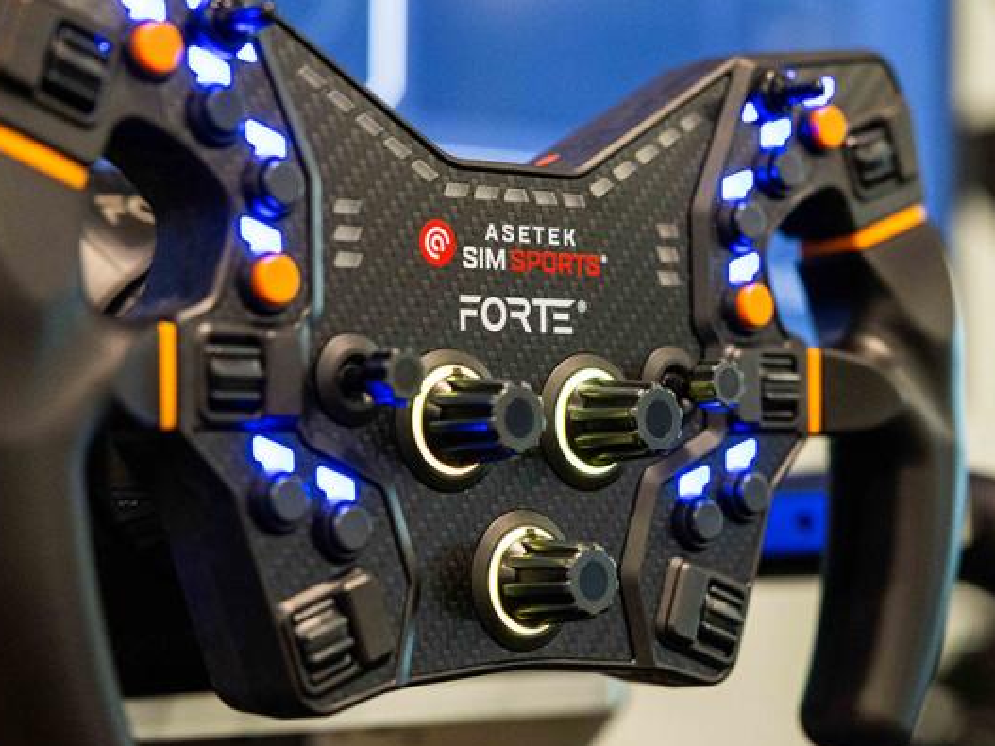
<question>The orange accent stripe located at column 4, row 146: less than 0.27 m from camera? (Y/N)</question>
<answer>N</answer>
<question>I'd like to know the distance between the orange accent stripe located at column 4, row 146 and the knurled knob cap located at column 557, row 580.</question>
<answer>roughly 0.169 m</answer>
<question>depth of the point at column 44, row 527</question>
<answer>roughly 0.609 m</answer>
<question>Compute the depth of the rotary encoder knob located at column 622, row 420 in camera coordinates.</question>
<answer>roughly 0.693 m</answer>
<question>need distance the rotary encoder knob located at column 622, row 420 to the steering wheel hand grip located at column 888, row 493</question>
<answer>roughly 0.116 m</answer>
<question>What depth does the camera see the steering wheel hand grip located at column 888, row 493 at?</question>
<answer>roughly 0.781 m</answer>
